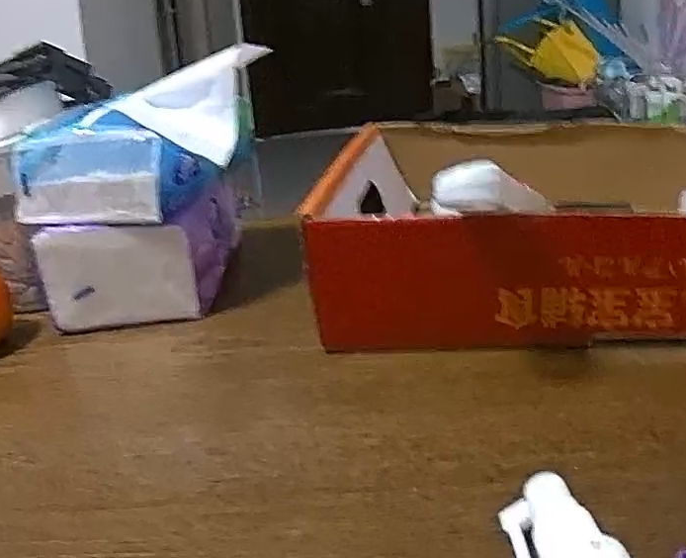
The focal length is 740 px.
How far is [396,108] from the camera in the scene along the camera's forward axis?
15.522 feet

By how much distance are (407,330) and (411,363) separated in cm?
1.6

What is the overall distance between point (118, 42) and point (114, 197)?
277.0 cm

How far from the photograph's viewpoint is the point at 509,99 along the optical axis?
9.645 ft

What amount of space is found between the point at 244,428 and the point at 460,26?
4.572m

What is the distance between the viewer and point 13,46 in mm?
2509

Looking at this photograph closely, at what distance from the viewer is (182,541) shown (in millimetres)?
252

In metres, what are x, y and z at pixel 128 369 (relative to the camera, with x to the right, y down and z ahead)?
(-0.117, 0.045, 0.387)

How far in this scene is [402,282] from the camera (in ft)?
1.129

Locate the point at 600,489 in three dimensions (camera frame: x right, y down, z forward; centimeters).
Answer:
(9.3, 7.4, 24.7)

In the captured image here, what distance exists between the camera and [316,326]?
36.7cm

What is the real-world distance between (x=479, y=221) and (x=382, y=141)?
0.233 meters

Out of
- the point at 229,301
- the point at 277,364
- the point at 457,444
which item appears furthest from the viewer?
the point at 229,301

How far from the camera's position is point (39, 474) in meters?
0.305

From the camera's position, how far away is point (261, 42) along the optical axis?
461.8 cm

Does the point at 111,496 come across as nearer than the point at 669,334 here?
Yes

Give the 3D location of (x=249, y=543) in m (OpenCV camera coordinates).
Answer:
(-0.034, 0.091, 0.247)

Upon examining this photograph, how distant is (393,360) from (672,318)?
0.446 ft

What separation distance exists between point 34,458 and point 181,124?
21.3 centimetres

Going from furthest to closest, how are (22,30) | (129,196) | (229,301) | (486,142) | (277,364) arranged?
(22,30)
(486,142)
(229,301)
(129,196)
(277,364)

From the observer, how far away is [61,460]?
31.4cm

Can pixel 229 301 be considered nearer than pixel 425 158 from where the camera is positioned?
Yes

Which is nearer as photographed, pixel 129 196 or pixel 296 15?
pixel 129 196
